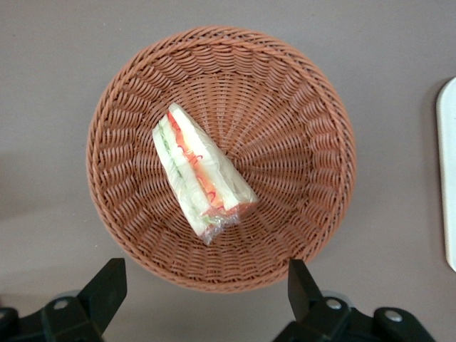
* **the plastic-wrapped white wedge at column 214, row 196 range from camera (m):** 0.234
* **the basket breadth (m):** 0.288
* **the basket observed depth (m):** 0.321
